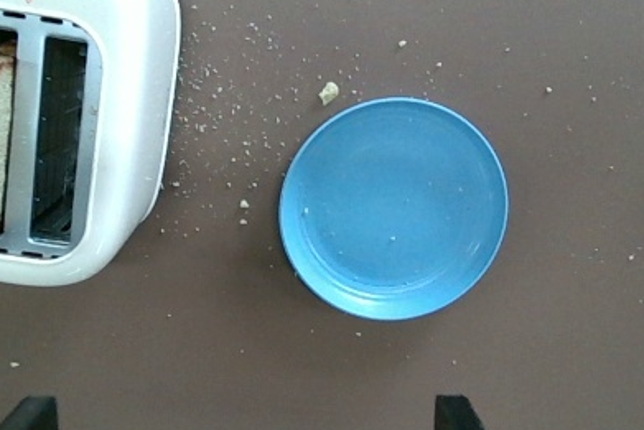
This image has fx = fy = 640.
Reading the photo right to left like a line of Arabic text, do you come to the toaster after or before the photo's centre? after
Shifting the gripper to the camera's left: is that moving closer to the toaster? yes
